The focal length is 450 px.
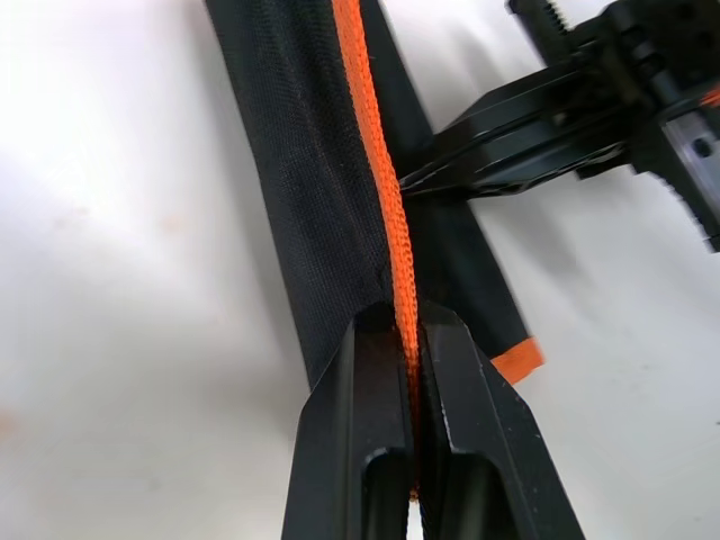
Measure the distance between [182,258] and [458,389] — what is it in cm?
9.8

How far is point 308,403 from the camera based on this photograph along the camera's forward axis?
66mm

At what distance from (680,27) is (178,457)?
0.18 meters

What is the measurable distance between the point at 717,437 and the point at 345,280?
6.67 inches

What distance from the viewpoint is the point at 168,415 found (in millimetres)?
119

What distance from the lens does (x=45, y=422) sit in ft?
0.36

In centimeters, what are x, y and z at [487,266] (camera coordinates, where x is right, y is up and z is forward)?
(4.5, 0.1, 15.5)

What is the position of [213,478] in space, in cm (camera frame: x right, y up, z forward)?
(-3.9, -5.6, 11.8)

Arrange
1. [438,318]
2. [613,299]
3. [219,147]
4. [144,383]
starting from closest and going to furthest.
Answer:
1. [438,318]
2. [144,383]
3. [219,147]
4. [613,299]

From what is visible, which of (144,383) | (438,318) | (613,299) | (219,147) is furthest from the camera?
(613,299)

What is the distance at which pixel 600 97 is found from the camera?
14.5 cm

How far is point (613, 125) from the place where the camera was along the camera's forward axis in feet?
0.48

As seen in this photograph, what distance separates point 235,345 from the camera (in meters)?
0.13

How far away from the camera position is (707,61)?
12.1 centimetres

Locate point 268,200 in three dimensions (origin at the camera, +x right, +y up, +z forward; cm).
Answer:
(-2.8, 2.1, 13.7)

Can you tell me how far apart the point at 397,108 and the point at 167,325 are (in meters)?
0.11

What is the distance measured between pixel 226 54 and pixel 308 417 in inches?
5.35

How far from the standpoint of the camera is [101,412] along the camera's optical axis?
11.4 centimetres

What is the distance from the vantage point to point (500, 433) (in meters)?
0.06

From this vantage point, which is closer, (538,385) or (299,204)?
(299,204)

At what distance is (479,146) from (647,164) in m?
0.06

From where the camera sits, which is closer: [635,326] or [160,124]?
[160,124]

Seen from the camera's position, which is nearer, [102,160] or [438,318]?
[438,318]
